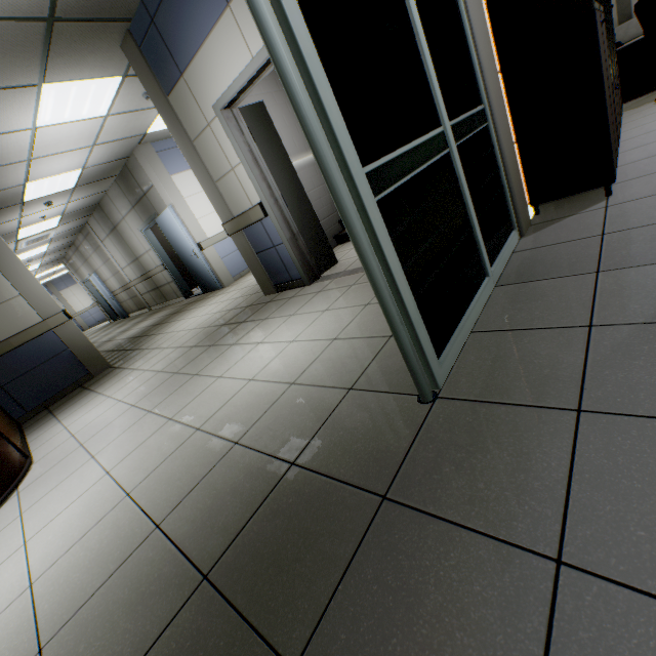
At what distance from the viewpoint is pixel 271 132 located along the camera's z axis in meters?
3.85

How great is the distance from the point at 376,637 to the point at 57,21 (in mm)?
4974

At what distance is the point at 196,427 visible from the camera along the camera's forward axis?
2.21 metres

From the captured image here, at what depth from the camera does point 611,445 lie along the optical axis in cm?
94

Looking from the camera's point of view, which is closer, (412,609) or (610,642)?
(610,642)

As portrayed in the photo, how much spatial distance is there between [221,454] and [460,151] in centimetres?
217

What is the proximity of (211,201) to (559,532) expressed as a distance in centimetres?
469

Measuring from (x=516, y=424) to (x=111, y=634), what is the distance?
159cm

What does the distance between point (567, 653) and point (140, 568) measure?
147 cm

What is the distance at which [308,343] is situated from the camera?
2.60 m

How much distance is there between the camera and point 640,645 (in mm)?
619

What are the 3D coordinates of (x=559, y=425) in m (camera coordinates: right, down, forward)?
(0.75, 0.32, 1.07)

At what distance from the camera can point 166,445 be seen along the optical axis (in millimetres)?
2191

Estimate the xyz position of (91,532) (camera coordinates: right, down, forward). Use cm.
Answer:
(-124, 107, 172)

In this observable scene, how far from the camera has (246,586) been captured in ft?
3.52

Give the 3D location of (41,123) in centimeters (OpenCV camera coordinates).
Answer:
(-381, -272, 436)

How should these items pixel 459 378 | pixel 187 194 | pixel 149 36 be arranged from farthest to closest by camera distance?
pixel 187 194, pixel 149 36, pixel 459 378

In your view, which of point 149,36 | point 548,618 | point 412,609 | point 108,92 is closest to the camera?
point 548,618

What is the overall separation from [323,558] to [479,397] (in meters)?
0.82

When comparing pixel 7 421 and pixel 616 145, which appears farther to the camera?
pixel 7 421

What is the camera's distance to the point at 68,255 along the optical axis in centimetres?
1369

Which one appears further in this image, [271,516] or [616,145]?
[616,145]

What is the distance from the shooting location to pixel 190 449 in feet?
6.58
